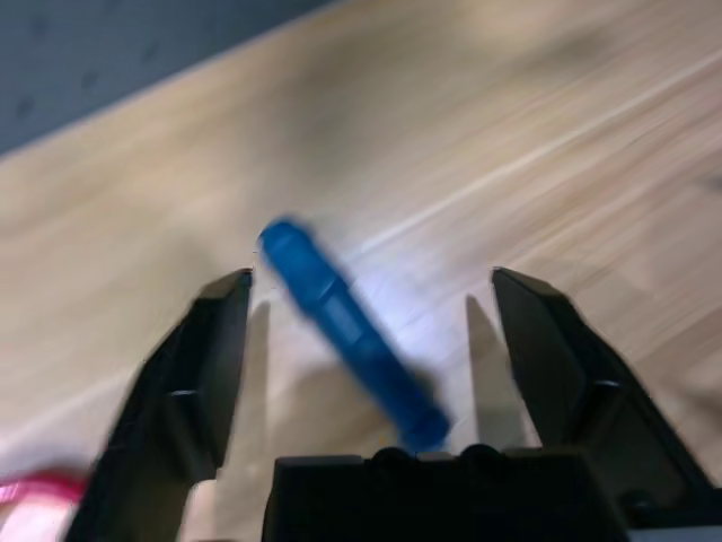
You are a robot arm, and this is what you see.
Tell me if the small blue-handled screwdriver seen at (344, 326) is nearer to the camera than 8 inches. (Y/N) Y
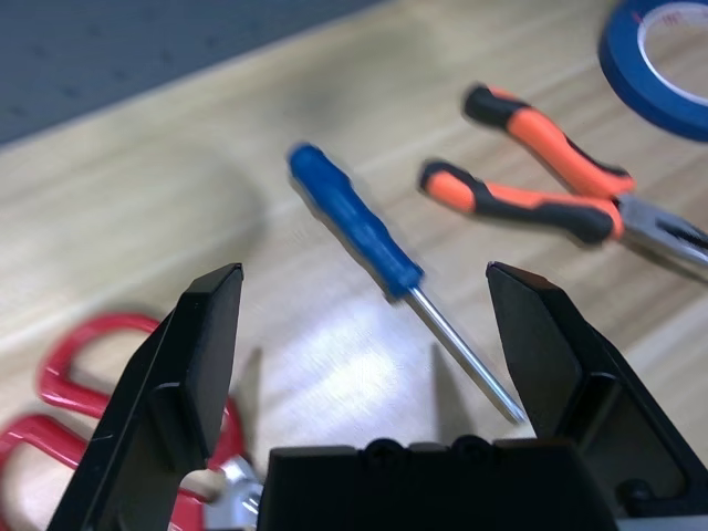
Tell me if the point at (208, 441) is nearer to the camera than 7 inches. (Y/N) Y
